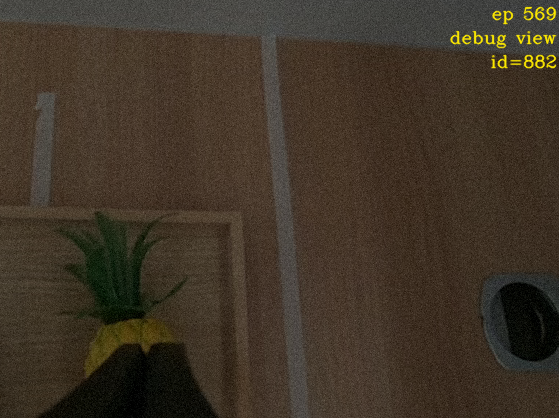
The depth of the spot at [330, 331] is 377 mm.
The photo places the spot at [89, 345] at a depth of 327 mm.
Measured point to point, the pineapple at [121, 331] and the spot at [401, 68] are 306 mm apart.
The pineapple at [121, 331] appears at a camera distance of 288 mm.
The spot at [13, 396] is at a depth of 307 mm.
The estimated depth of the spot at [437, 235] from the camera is 421 mm.
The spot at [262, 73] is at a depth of 429 mm.
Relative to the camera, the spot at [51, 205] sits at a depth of 356 mm.
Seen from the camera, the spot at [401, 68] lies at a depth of 463 mm.
